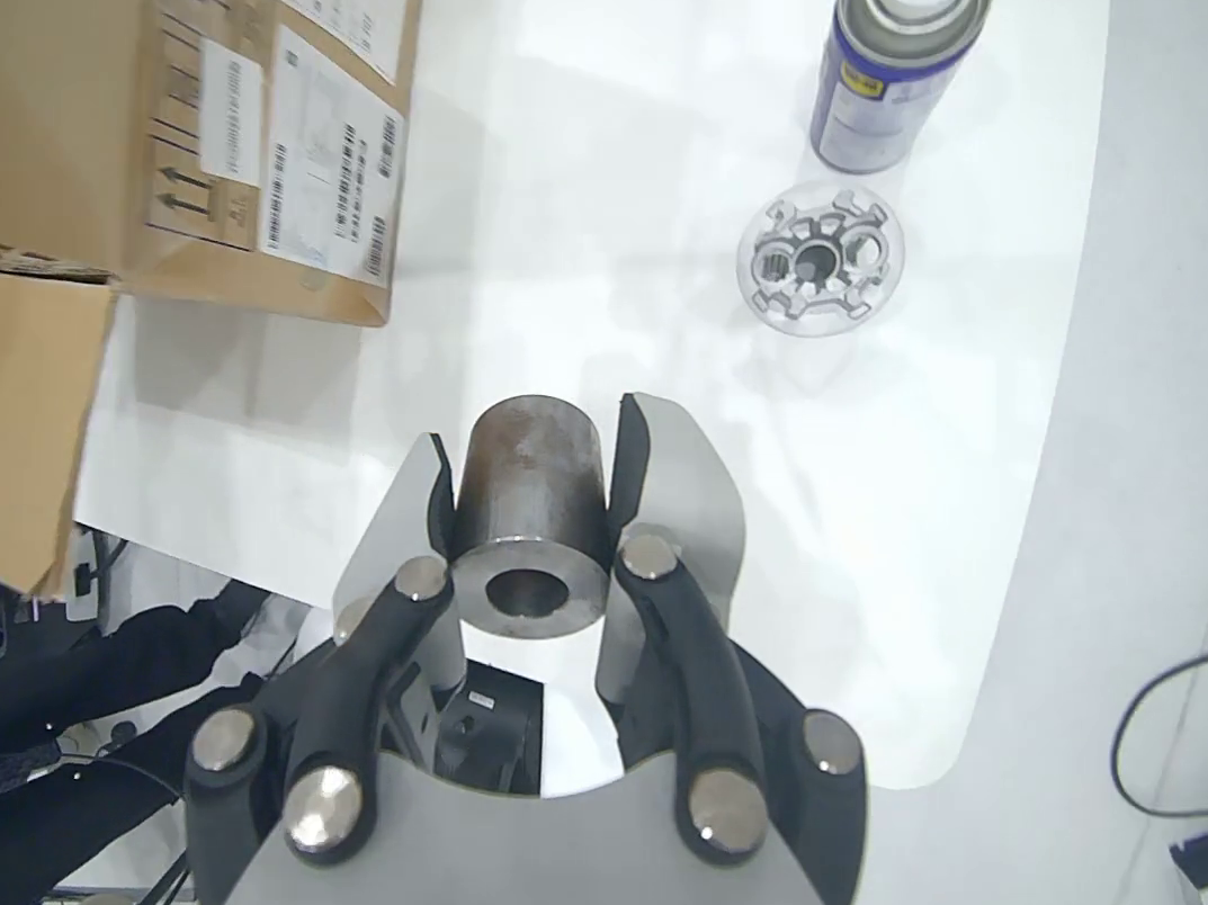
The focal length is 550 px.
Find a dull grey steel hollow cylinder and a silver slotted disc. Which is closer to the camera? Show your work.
Dull grey steel hollow cylinder: pixel (529, 531), depth ≈ 10.3 cm
Silver slotted disc: pixel (820, 259), depth ≈ 20.9 cm
Comparison: 10.3 < 20.9
Closer to the camera: dull grey steel hollow cylinder
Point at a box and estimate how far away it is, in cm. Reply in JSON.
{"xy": [134, 53], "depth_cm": 18.0}
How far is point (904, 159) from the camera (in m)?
0.239
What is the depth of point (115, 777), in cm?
73.2
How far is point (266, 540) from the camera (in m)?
0.399
